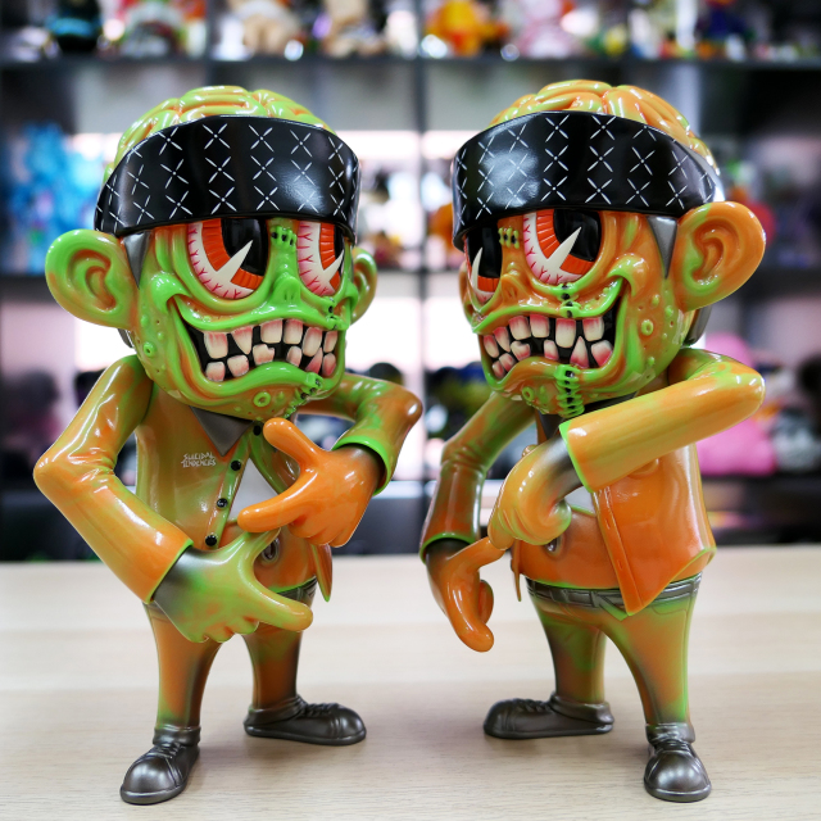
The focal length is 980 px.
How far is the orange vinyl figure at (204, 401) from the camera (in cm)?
48.4
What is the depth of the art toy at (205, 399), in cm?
48.4
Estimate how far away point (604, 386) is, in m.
0.410
